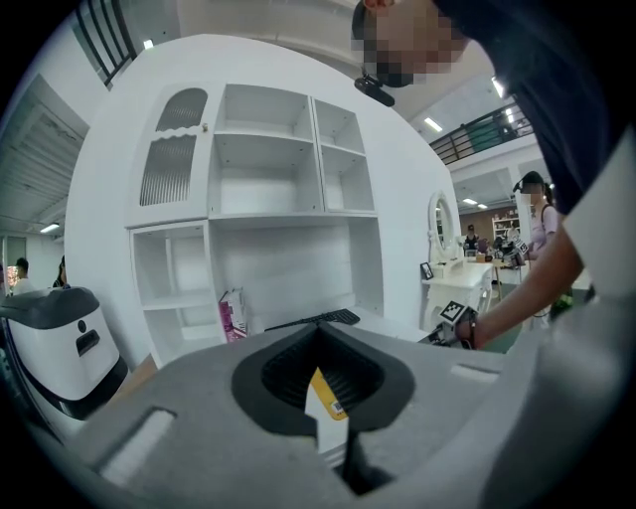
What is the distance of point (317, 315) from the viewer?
2.575 ft

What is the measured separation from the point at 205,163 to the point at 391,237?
111.2 centimetres

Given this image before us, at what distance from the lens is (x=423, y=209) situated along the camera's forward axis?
1230 mm

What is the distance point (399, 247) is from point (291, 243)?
81.2 centimetres

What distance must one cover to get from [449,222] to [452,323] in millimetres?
1771

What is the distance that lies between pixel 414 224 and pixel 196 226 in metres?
1.442

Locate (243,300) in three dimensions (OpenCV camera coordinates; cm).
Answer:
(-30.7, 19.6, 56.1)

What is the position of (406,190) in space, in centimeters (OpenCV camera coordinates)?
(75.3, -53.6, 112.5)

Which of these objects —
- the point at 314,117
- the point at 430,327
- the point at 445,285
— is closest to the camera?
the point at 314,117

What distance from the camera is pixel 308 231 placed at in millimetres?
822

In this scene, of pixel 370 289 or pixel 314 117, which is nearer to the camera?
pixel 314 117

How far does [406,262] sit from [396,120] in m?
1.473

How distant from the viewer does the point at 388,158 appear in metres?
1.044

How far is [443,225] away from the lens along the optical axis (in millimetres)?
1417

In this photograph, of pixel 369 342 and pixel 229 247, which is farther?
pixel 229 247

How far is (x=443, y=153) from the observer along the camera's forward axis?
2.885 m

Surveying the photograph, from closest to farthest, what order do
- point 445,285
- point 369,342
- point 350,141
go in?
point 369,342 → point 350,141 → point 445,285

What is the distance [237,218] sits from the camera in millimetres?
437

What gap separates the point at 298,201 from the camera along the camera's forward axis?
74.9cm

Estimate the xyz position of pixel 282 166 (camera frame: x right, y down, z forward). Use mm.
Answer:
(-187, -446, 701)

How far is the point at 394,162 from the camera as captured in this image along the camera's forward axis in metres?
1.072

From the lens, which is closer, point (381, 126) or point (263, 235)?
point (263, 235)

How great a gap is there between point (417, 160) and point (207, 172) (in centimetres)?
177.6
